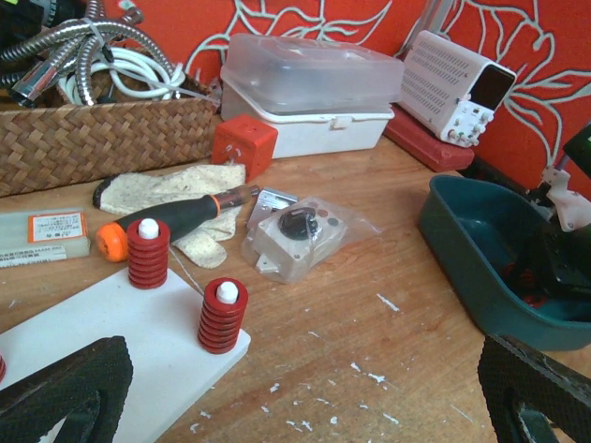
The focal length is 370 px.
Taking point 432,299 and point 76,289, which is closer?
point 76,289

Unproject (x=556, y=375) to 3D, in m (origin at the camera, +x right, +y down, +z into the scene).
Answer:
(0.049, 0.029, 0.067)

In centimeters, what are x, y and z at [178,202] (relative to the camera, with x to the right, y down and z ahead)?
(-11.2, -1.8, 35.1)

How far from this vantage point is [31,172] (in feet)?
1.116

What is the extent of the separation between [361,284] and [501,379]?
0.303 m

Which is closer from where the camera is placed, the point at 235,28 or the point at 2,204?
the point at 2,204

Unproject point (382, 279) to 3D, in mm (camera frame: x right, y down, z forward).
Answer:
(95, 64, 399)

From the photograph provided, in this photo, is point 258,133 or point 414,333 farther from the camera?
point 258,133

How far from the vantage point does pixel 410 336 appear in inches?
13.62

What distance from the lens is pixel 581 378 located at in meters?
0.065

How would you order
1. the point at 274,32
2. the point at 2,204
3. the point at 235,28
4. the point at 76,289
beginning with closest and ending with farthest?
1. the point at 76,289
2. the point at 2,204
3. the point at 235,28
4. the point at 274,32

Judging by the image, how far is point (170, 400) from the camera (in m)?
0.234

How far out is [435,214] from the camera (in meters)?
0.448

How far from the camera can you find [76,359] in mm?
77

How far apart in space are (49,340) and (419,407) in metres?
0.278

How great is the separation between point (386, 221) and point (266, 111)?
0.215 metres

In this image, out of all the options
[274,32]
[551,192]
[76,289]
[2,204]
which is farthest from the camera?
[274,32]

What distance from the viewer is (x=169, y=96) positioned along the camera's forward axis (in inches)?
16.33

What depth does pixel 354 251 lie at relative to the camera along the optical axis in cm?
42.3

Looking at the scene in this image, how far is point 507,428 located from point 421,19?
0.851 m

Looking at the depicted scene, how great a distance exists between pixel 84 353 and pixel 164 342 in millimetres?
198

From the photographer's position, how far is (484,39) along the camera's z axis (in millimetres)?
693

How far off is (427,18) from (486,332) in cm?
66.1
